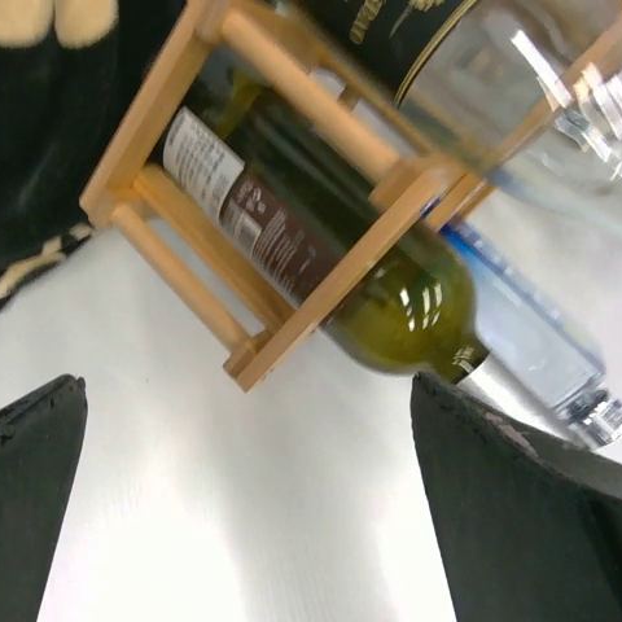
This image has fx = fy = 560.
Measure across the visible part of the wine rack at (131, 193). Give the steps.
Physical size: about 13.1 cm
Edge pixels: (158, 57), (359, 280)
Size in the image = sqrt((359 - 158)^2 + (280 - 57)^2) = 300 px
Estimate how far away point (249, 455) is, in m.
0.40
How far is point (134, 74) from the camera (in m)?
0.34
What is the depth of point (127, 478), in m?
0.39
